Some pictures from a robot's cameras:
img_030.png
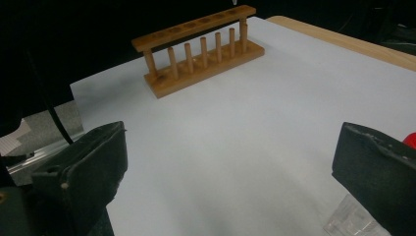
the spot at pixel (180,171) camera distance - 0.260 m
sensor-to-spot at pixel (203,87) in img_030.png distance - 0.383 m
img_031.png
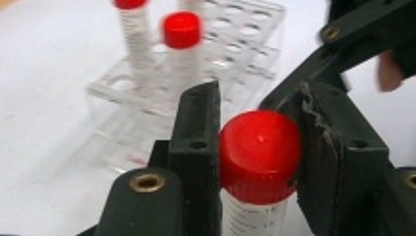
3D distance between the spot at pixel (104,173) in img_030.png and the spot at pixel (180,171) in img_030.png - 0.196 m
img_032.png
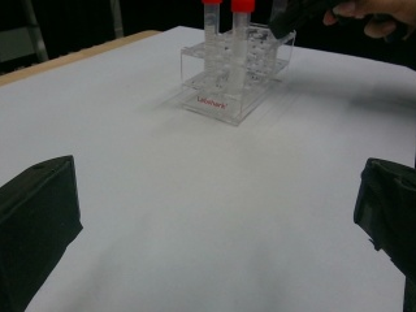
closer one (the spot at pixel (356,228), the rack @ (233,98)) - The spot at pixel (356,228)
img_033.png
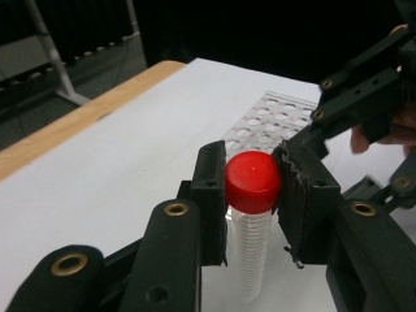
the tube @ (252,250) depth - 0.111 m
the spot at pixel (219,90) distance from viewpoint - 0.521 m
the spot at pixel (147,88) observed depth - 0.588 m
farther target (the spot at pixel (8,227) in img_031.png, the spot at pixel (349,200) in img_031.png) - The spot at pixel (8,227) in img_031.png
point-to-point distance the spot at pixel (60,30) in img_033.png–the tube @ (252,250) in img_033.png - 2.377 m
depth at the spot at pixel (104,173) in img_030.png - 0.071 m
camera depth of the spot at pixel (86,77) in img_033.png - 2.023 m
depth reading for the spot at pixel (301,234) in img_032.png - 0.205 m
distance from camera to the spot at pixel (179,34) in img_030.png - 0.358 m
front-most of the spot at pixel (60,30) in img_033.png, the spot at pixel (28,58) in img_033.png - The spot at pixel (28,58) in img_033.png
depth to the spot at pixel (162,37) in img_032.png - 0.607 m
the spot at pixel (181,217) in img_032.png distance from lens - 0.214 m
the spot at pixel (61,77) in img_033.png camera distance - 1.668 m
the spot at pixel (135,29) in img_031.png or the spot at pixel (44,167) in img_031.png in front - The spot at pixel (135,29) in img_031.png
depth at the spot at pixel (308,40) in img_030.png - 0.472 m
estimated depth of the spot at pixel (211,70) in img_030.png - 0.396 m
